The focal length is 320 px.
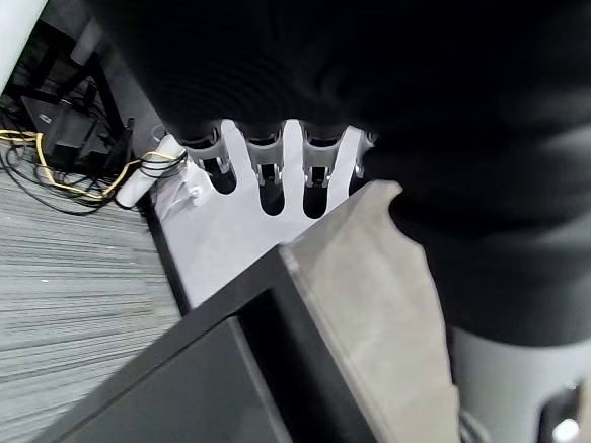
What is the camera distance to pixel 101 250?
75.3 centimetres

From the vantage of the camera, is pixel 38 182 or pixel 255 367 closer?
pixel 255 367

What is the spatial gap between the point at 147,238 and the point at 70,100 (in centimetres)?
44.0

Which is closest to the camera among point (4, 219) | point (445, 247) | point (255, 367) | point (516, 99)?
point (516, 99)

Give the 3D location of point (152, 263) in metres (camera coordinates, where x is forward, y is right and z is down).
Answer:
(0.847, -0.385, 0.113)

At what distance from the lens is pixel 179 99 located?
7.2cm

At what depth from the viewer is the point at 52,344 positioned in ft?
1.835

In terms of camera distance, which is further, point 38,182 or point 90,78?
point 90,78

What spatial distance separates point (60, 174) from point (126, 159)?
154 millimetres

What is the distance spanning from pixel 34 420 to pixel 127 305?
0.889 ft

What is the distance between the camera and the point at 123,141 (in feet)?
2.923

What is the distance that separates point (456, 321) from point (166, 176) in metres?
0.909

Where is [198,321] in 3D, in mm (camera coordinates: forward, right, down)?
(209, -66, 68)

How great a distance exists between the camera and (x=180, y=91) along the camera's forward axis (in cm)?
7.0

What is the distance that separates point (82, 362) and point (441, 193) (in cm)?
72.3

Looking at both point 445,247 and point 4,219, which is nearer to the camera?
point 445,247

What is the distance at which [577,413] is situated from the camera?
2.96 inches

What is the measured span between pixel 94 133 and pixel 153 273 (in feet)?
1.302

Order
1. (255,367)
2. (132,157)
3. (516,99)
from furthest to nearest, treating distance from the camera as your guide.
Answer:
(132,157) → (255,367) → (516,99)

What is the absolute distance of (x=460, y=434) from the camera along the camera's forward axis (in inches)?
3.57

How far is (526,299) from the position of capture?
0.061m

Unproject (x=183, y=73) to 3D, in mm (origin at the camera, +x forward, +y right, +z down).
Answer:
(64, -22, -29)

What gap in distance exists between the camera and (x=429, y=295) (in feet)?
0.443
